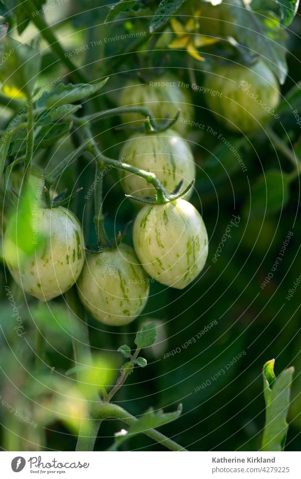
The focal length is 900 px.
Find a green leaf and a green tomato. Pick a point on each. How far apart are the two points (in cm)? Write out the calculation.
Green leaf: pixel (276, 407), depth ≈ 45.3 cm
Green tomato: pixel (52, 255), depth ≈ 45.6 cm
Difference in the image plane ≈ 13.6 cm
Depth difference = 45.6 - 45.3 = 0.3 cm
Distance = sqrt(difference in the image plane^2 + depth difference^2) = sqrt(13.6^2 + 0.3^2) = 13.6 cm
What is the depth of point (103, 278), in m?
0.473
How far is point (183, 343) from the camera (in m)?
0.639
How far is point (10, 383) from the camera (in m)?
0.551
